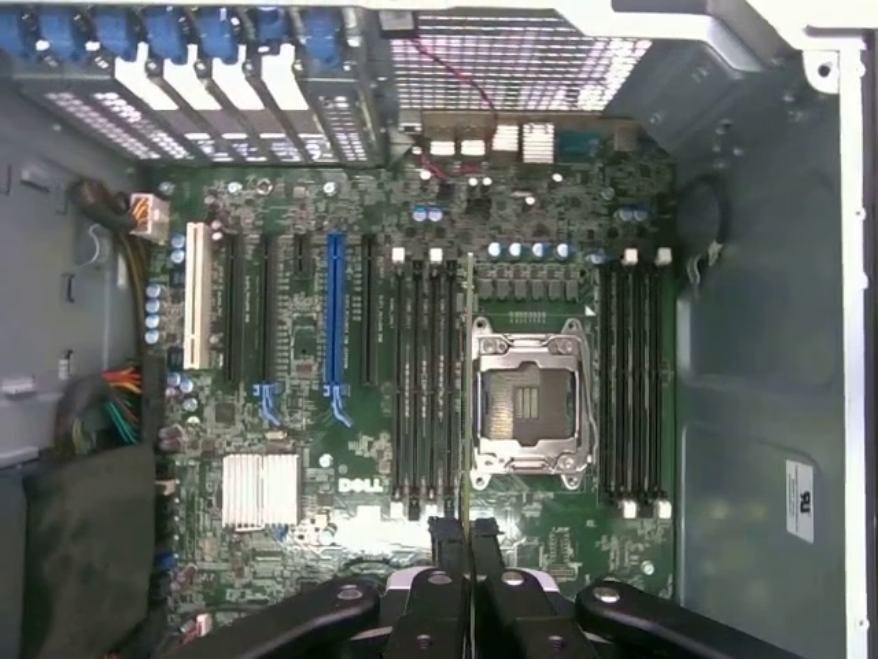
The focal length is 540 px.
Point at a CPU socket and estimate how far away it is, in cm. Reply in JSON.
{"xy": [531, 408], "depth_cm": 32.6}
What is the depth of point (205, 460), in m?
0.32
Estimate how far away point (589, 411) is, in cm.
32.2
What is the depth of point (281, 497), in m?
0.32
